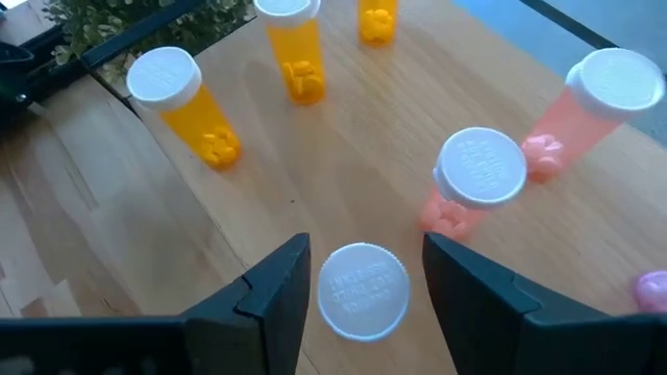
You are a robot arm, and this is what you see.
1. For a person facing the camera, which one is on their left, the white-capped light pink medicine bottle at x=615, y=82 or the white cap at x=365, y=281?
the white-capped light pink medicine bottle
2. Working left-to-right across the frame, which of the white cap at x=365, y=281 and the white-capped light pink medicine bottle at x=615, y=82 gets handled last, the white-capped light pink medicine bottle at x=615, y=82 or the white cap at x=365, y=281?
the white-capped light pink medicine bottle
